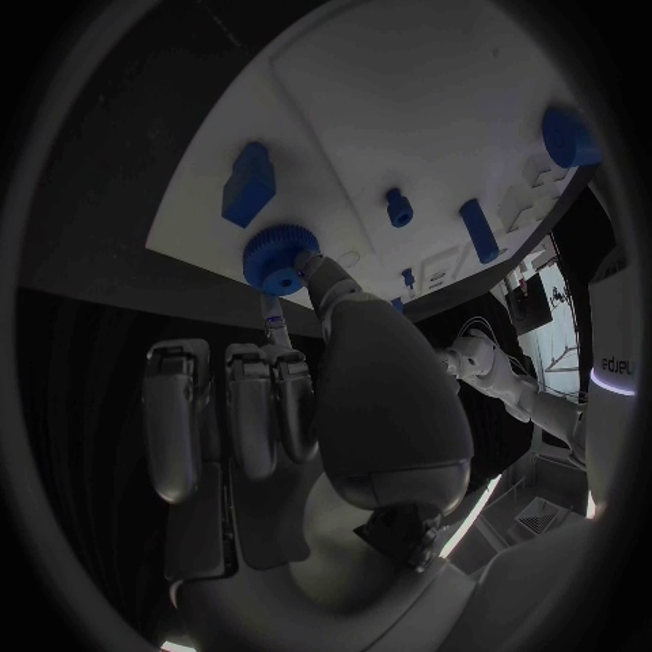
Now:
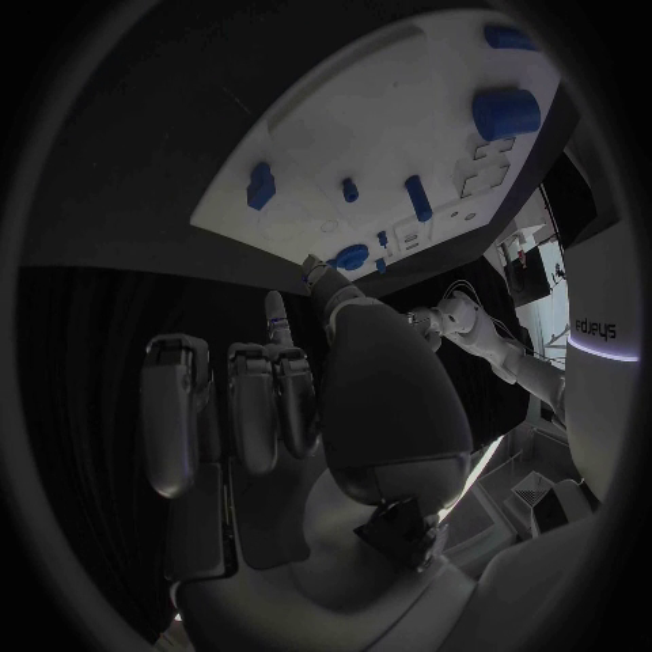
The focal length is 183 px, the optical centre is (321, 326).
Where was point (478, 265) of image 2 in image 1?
[485, 298]
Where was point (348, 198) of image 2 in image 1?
[396, 221]
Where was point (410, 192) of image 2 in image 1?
[468, 221]
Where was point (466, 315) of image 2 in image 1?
[486, 356]
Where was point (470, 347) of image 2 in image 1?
[487, 389]
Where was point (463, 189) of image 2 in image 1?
[514, 222]
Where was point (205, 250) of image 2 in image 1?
[177, 284]
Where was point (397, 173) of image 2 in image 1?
[453, 194]
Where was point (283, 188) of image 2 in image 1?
[288, 193]
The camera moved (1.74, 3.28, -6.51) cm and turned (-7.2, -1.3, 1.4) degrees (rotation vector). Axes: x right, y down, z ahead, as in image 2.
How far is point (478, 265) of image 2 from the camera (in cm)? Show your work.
Same point in image 1: (485, 298)
Lens distortion: too large to triangulate
Depth: about 107.6 cm
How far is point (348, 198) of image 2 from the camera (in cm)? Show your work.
Same point in image 1: (396, 221)
Lens distortion: too large to triangulate
Depth: about 14.6 cm
